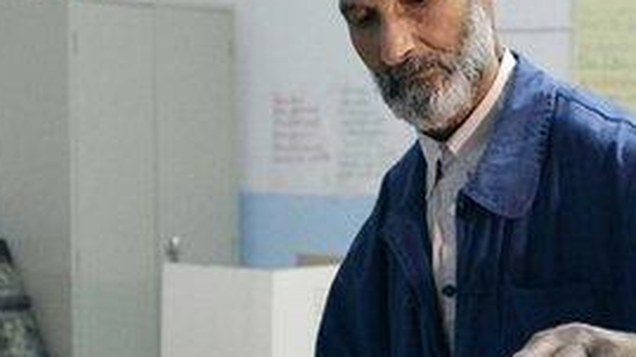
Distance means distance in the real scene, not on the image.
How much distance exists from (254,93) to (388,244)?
4121 millimetres

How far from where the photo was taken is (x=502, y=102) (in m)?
1.64

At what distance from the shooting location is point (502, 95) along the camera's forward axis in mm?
1655

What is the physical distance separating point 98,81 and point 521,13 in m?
1.41

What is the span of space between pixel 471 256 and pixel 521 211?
71 millimetres

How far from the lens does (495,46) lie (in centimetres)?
170

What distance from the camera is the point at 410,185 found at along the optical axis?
1.67m

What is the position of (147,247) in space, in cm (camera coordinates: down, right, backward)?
(24, -59, -526)

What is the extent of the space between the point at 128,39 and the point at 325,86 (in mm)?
772

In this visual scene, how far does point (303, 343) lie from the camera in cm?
386

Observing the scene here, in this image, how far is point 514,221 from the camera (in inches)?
60.8

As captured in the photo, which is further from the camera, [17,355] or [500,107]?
[17,355]

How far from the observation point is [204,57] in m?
5.52

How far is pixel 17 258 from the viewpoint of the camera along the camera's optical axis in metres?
5.11

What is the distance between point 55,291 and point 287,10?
1396 mm

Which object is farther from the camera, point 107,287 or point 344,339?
point 107,287

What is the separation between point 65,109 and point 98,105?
14 cm

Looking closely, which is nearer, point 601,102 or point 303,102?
point 601,102

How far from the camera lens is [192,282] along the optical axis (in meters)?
3.91

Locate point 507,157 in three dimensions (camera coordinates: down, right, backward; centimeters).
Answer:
(-2, 19, -156)

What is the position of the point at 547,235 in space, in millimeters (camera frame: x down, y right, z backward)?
(57, 232, -1546)
